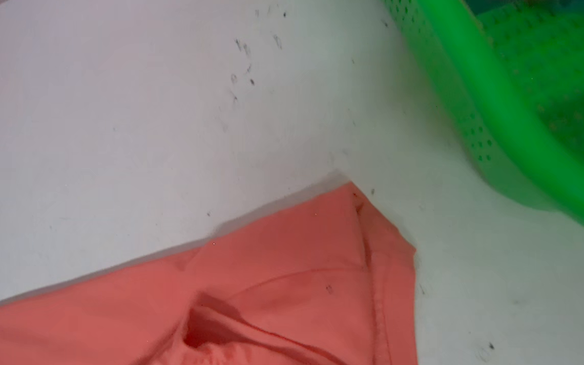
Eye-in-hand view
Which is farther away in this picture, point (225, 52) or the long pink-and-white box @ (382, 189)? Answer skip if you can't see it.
skip
